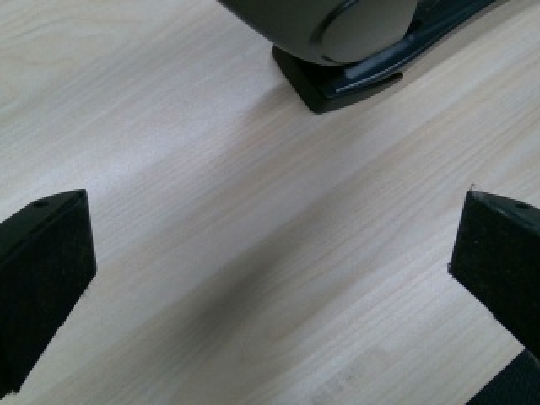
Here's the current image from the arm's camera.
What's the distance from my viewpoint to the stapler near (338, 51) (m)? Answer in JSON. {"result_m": 0.13}
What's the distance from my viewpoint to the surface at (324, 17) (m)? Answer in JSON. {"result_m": 0.10}
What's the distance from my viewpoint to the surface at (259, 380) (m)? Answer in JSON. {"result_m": 0.15}
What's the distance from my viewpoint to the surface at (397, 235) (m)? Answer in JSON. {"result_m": 0.17}
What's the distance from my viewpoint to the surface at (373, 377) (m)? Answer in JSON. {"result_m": 0.16}
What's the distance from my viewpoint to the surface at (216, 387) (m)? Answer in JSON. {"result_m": 0.15}
